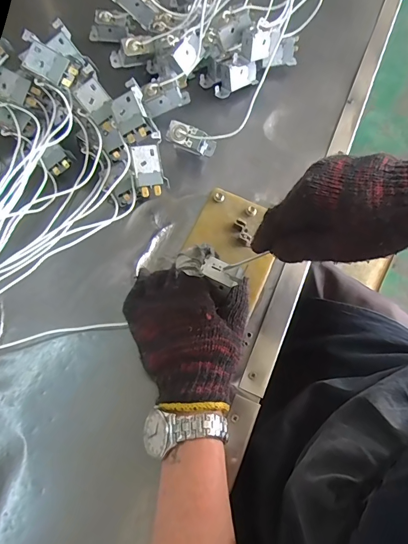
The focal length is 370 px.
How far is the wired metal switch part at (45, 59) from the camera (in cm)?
39.5
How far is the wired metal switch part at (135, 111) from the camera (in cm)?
40.5
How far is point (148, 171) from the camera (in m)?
0.41
